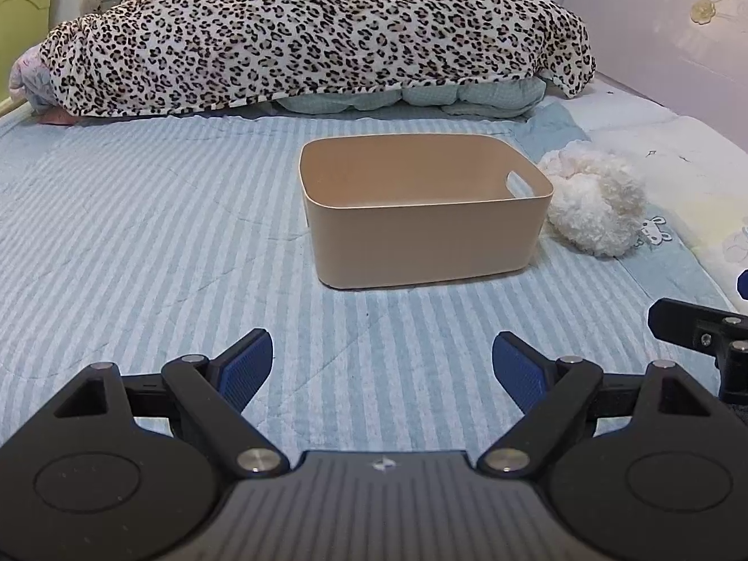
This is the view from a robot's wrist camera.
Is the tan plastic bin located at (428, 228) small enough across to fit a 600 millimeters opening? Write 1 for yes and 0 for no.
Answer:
1
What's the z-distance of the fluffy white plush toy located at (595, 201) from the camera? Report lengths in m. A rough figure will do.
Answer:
0.54 meters.
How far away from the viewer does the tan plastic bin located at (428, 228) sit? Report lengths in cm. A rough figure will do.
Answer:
43 centimeters.
